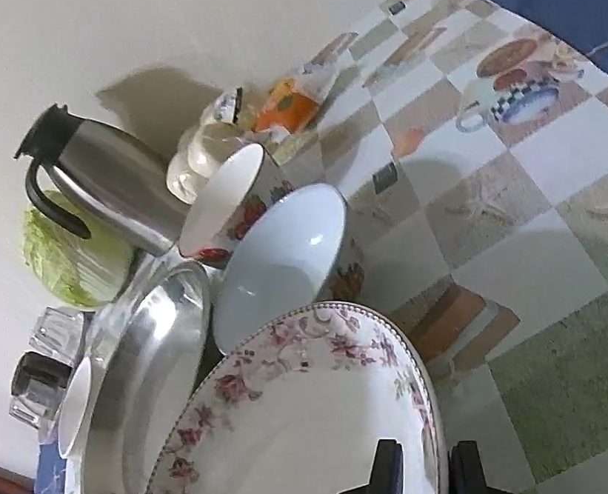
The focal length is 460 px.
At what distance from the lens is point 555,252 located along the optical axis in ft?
0.631

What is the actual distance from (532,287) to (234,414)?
15.6 centimetres

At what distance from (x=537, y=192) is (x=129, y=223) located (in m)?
0.539

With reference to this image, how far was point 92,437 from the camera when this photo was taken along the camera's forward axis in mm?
381

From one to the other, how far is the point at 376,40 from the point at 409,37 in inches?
2.80

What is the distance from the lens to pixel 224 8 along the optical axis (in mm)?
573

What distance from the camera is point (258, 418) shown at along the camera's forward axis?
7.94 inches

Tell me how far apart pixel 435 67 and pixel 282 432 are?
327 mm

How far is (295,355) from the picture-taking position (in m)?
0.196

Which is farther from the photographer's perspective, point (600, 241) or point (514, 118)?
point (514, 118)

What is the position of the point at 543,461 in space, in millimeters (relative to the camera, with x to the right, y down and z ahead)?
(91, 83, 144)

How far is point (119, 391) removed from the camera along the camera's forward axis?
410mm

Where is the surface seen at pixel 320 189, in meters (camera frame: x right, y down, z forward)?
(0.009, -0.034, 0.275)

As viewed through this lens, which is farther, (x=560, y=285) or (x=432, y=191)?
(x=432, y=191)

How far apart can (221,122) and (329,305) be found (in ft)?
1.459

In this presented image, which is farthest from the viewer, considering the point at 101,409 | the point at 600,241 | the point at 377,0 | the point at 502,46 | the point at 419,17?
the point at 377,0

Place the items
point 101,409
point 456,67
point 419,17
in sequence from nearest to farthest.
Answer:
1. point 456,67
2. point 101,409
3. point 419,17

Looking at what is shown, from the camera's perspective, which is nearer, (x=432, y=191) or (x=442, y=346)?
(x=442, y=346)

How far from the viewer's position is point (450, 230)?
25.1 cm

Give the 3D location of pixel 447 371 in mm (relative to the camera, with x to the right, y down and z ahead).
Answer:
(67, 58, 201)

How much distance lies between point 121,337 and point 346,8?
0.499m

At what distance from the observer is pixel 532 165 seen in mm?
232

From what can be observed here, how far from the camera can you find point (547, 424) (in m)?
0.151
